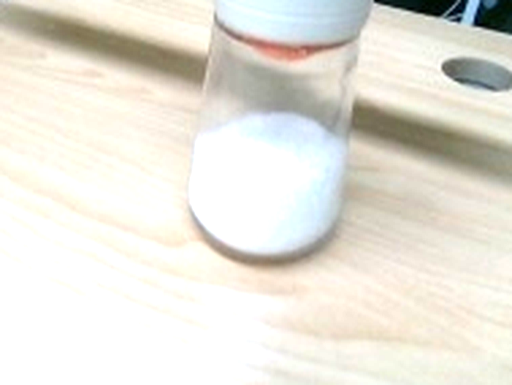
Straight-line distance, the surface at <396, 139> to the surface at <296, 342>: 13.5 centimetres.
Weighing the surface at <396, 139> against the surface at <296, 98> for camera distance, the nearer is the surface at <296, 98>.
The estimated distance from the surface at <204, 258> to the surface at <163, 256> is 1.5 centimetres.
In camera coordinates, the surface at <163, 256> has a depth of 21.3 centimetres.
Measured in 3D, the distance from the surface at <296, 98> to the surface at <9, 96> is 16.8 centimetres.
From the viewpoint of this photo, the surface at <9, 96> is 28.7 centimetres away.
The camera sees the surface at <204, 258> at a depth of 21.4 centimetres.
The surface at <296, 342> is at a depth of 19.0 centimetres.
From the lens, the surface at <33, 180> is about 23.8 centimetres away.
